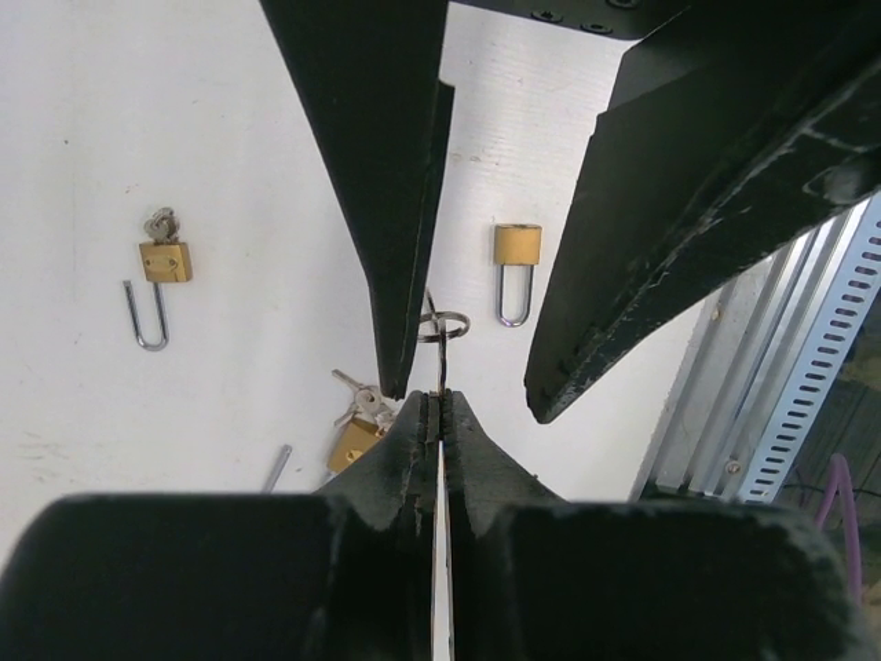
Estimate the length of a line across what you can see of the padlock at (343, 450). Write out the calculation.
Actual size ≈ 4.9 cm
Endpoints: (327, 467), (371, 423)
Apparent size = sqrt((371 - 327)^2 + (467 - 423)^2) = 62 px
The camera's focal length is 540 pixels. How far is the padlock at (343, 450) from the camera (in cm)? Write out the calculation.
Depth = focal length * actual size / apparent size = 540 * 4.9 / 62 = 42.7 cm
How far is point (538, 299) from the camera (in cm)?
39.1
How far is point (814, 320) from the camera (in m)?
0.41
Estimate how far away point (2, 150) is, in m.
0.34
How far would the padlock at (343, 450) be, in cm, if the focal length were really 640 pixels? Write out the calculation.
Depth = focal length * actual size / apparent size = 640 * 4.9 / 62 = 50.6 cm
